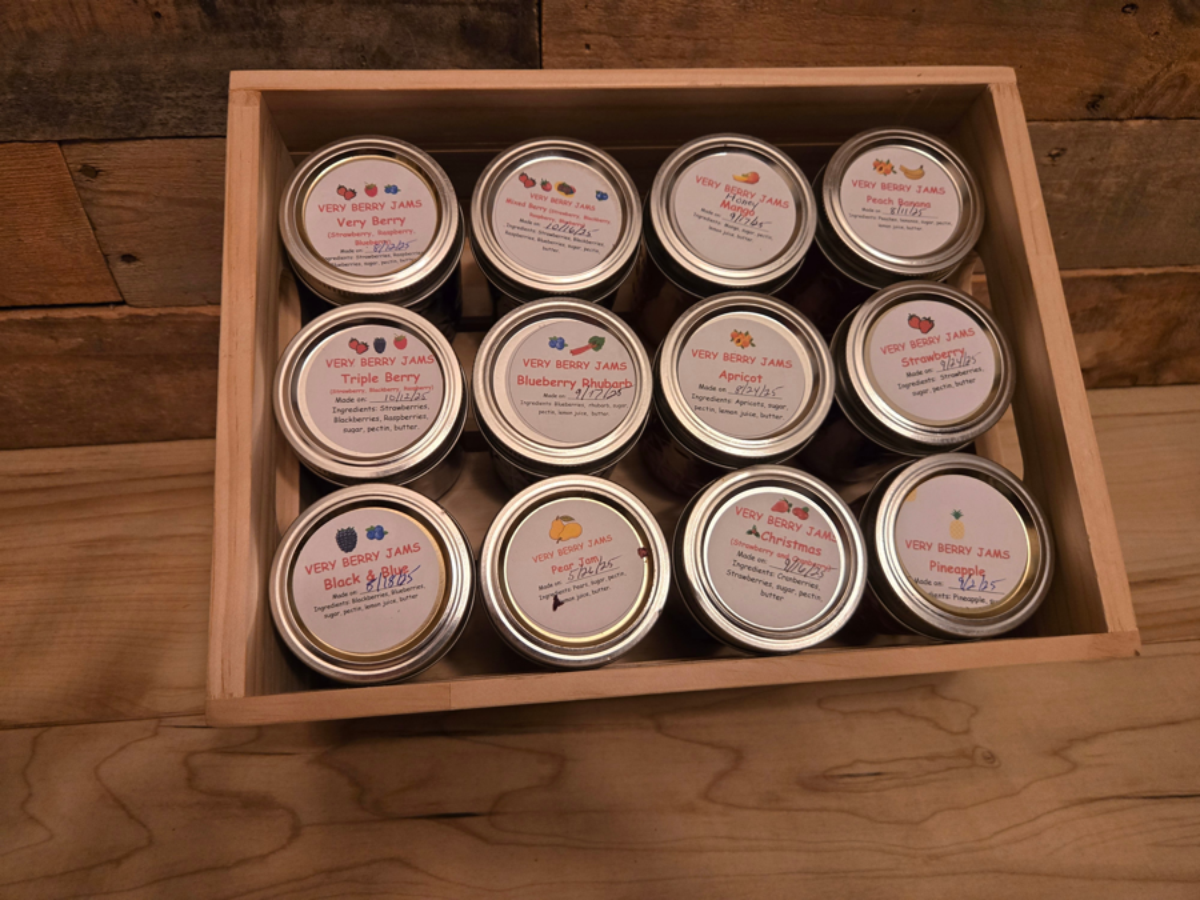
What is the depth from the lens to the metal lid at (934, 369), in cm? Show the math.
Opposite edges: (835, 367), (1015, 367)
Actual size across the view ≈ 7.4 cm
Size in pixels = 1015 - 835 = 180 px
Focal length ≈ 800 px
Depth = focal length × actual size / size in pixels = 800 × 7.4 / 180 = 32.9 cm
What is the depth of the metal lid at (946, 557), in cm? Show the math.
Opposite edges: (866, 545), (1053, 545)
Actual size across the view ≈ 7.4 cm
Size in pixels = 1053 - 866 = 187 px
Depth = focal length × actual size / size in pixels = 800 × 7.4 / 187 = 31.7 cm
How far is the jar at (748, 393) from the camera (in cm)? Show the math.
Opposite edges: (698, 302), (697, 490)
Actual size across the view ≈ 8.5 cm
Size in pixels = √((698 - 697)² + (490 - 302)²) = 188 px
Depth = focal length × actual size / size in pixels = 800 × 8.5 / 188 = 36.2 cm
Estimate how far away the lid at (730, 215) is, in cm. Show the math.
Opposite edges: (644, 218), (816, 218)
Actual size across the view ≈ 7.3 cm
Size in pixels = 816 - 644 = 172 px
Depth = focal length × actual size / size in pixels = 800 × 7.3 / 172 = 34.0 cm
